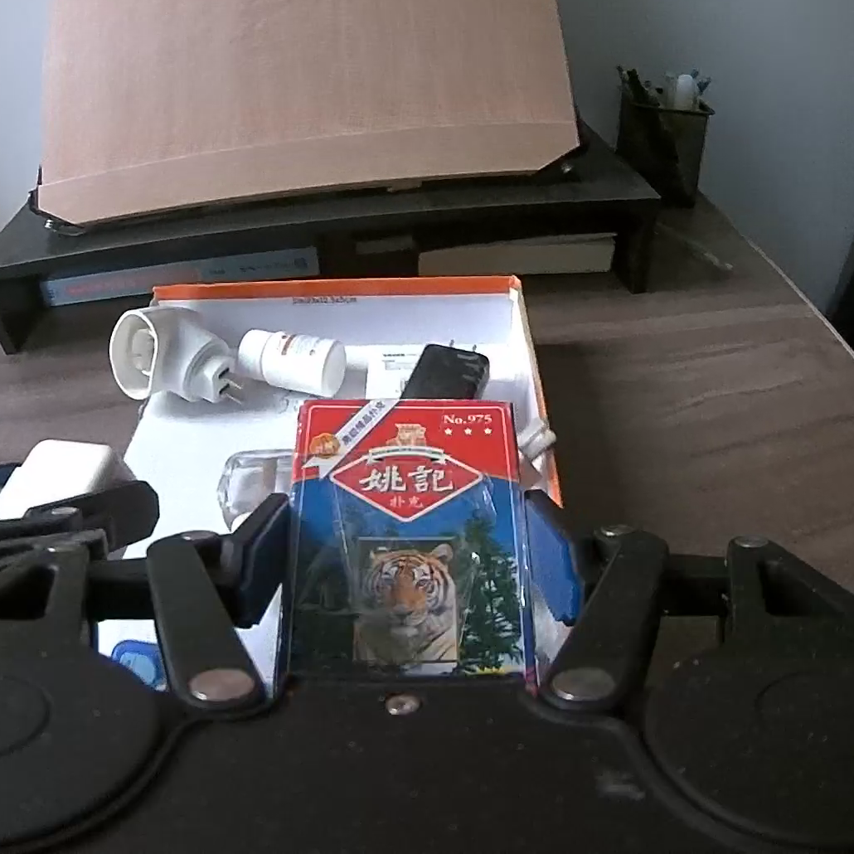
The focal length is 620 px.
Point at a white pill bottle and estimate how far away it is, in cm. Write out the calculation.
Position in the image: (290, 361)
Edges: (238, 350), (346, 371)
Size in the image = sqrt((346 - 238)^2 + (371 - 350)^2) = 110 px
True size: about 6.3 cm
Distance = focal length * true size / size in the image = 620 * 6.3 / 110 = 35.5 cm
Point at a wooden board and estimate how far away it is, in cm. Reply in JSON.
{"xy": [317, 28], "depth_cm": 37.9}
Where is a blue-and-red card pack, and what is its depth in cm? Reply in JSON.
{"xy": [410, 549], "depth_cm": 12.7}
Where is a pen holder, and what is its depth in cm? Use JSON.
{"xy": [658, 141], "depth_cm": 48.4}
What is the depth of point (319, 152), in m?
0.37
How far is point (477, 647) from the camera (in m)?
0.11
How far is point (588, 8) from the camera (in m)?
0.48
